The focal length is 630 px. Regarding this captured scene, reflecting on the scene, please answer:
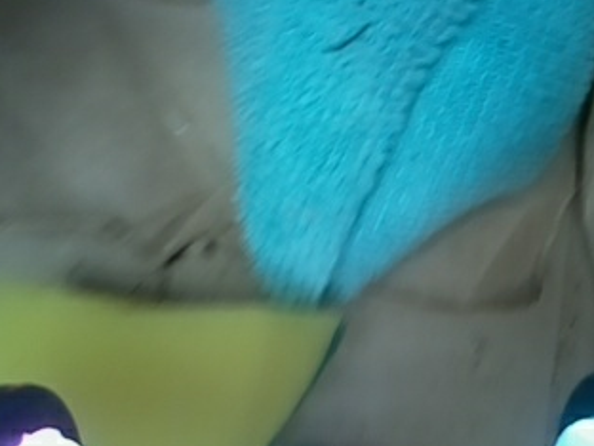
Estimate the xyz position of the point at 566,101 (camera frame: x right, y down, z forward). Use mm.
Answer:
(40, -18, 92)

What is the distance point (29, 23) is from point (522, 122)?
0.096 meters

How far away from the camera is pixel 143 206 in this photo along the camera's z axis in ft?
0.410

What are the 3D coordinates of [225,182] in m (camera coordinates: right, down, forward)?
(-0.014, -0.008, 0.128)

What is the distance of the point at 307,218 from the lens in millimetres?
94

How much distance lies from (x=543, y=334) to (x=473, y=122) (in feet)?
0.197

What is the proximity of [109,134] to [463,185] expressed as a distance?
0.071m

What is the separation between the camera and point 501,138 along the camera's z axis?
92 mm

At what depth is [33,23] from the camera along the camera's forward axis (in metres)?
0.124

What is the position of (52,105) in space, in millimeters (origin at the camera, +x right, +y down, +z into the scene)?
(-49, -23, 124)

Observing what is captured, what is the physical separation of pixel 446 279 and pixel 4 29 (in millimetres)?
102

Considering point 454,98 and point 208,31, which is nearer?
point 454,98

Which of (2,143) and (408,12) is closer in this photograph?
(408,12)

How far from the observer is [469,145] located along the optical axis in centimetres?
9.1

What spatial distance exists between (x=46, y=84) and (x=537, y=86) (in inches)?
3.63

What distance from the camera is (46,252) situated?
0.405 ft

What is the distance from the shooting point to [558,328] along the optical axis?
0.422ft

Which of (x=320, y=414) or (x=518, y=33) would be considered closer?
(x=518, y=33)

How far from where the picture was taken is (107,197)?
0.407 ft

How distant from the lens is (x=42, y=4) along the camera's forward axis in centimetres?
12.3
